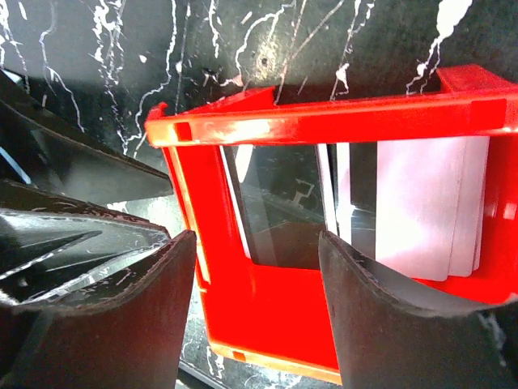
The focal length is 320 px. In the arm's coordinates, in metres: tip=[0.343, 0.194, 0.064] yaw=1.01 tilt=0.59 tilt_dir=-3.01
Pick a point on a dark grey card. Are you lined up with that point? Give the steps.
Dark grey card: at (279, 203)
Where the gripper would land: (289, 201)
Error right in the image ≈ -0.006 m
Error up in the image ≈ -0.003 m
Image right, in the arm's axes = (cos(yaw), sin(yaw)) = (cos(1.01), sin(1.01)) = (0.532, 0.847)
Image up, in the arm's axes = (-sin(yaw), cos(yaw)) = (-0.847, 0.532)
Move = error right × image right + error up × image up = -0.006 × (0.532, 0.847) + (-0.003) × (-0.847, 0.532) = (-0.001, -0.007) m
New position = tip + move = (0.343, 0.194) + (-0.001, -0.007) = (0.342, 0.187) m
Distance to move = √((-0.001)² + (-0.007)²) = 0.007 m
Lined up (within 0.02 m)? 0.007 < 0.02, so yes
